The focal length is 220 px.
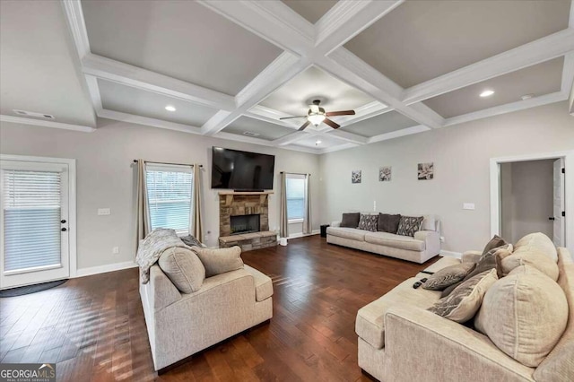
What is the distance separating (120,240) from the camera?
165 inches

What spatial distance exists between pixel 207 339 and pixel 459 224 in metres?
5.05

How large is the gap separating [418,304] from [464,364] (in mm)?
749

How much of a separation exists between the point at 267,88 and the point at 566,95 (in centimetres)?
455

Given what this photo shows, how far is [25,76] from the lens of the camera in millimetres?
2303

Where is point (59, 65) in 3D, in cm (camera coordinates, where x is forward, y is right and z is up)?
(213, -220, 122)

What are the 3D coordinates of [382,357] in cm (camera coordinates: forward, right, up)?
(153, 66, -115)

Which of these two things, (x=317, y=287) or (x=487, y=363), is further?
(x=317, y=287)

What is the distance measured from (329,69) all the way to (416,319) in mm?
2503

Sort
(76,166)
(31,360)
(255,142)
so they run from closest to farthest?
(31,360)
(76,166)
(255,142)

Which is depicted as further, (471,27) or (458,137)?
(458,137)

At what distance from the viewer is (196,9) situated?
1.91 meters

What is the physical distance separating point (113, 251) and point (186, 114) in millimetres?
2922

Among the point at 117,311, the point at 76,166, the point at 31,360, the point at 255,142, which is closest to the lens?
the point at 31,360

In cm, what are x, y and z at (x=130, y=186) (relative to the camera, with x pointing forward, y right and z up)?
(432, -307, 10)

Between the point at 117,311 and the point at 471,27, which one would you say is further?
the point at 117,311

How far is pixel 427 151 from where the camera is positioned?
16.4 ft

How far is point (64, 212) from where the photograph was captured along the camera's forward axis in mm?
3715

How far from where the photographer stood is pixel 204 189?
525cm

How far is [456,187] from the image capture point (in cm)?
459

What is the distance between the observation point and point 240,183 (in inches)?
227

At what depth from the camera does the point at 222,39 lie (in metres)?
2.28

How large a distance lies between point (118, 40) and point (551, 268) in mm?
4138
